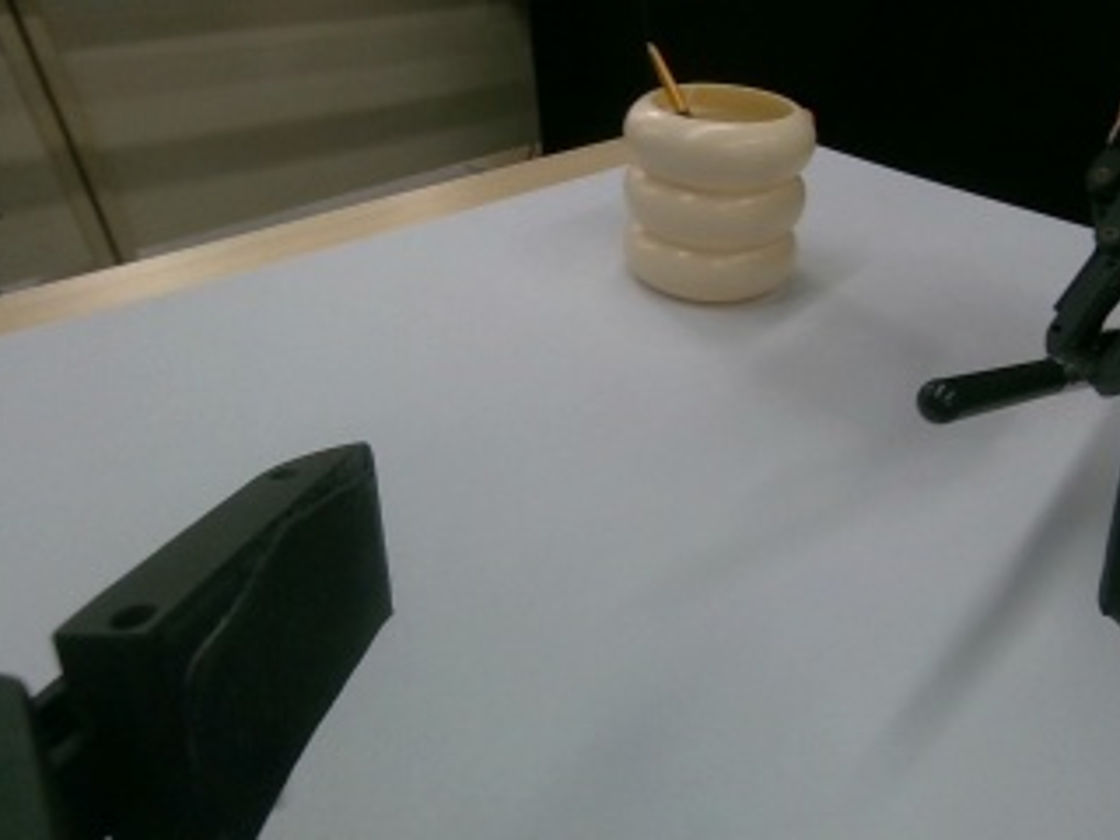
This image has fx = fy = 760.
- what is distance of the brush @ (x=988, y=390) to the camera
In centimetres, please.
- 20.3 cm
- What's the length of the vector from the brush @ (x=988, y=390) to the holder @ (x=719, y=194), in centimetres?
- 22.5 cm
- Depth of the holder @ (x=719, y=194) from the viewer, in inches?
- 15.4 in
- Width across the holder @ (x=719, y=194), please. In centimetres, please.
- 9.8 cm
